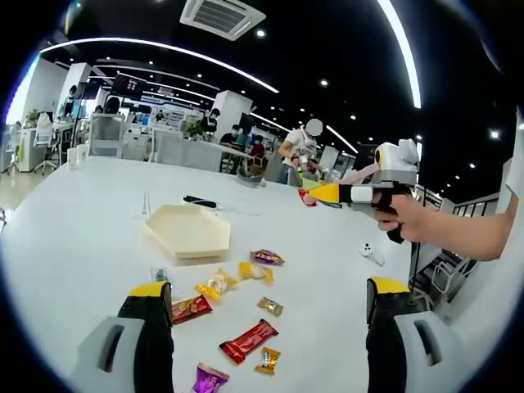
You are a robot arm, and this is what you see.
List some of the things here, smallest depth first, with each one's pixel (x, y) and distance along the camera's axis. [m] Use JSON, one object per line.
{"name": "red candy bar", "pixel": [246, 344], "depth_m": 0.177}
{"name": "red candy bar", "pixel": [182, 311], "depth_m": 0.190}
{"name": "small gold candy", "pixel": [276, 309], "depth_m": 0.265}
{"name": "yellow wrapped candy", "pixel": [221, 282], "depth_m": 0.269}
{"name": "yellow wrapped candy", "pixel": [247, 270], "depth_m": 0.335}
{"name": "purple candy", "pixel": [262, 255], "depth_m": 0.394}
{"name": "beige hexagonal tray", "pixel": [188, 231], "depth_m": 0.397}
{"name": "white game controller", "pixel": [367, 250], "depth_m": 0.614}
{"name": "gray office chair", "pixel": [160, 139], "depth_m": 0.871}
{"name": "green potted plant", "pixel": [195, 129], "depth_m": 2.803}

